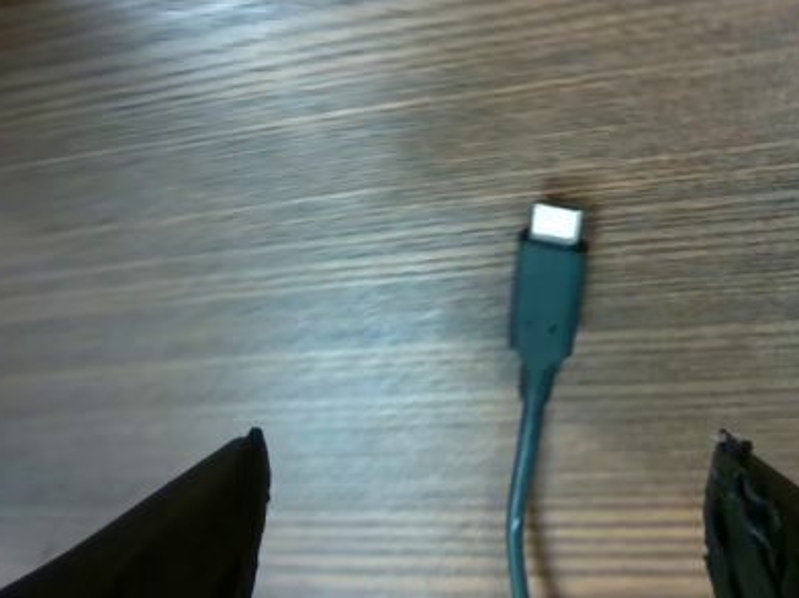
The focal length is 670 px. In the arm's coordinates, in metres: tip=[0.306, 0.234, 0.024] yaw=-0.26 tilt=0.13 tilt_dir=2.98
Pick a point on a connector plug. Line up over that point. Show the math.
Connector plug: pixel (550, 280)
Going straight down, the gripper lands at: (510, 341)
Gap right in the picture ≈ 0.007 m
Gap up in the picture ≈ 0.014 m
Picture right, in the arm's axes = (cos(yaw), sin(yaw)) = (cos(-0.26), sin(-0.26)) = (0.966, -0.257)
Picture up, in the arm's axes = (-sin(yaw), cos(yaw)) = (0.257, 0.966)
Move = gap right × picture right + gap up × picture up = 0.007 × (0.966, -0.257) + 0.014 × (0.257, 0.966) = (0.010, 0.012) m
Goal = tip + move = (0.306, 0.234) + (0.010, 0.012) = (0.316, 0.246) m
Length of the move = √(0.010² + 0.012²) = 0.016 m
Lined up to begin with (within 0.02 m)? 0.016 < 0.02, so yes
